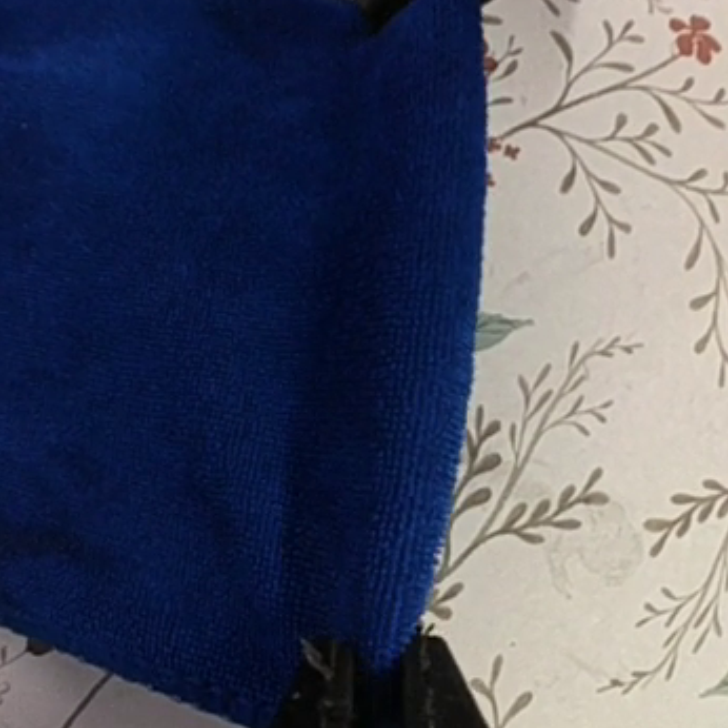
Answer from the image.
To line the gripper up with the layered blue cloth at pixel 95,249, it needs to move 54 mm left.
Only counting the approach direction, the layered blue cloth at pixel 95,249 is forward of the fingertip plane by 58 mm.
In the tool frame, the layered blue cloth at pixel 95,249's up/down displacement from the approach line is 40 mm up.
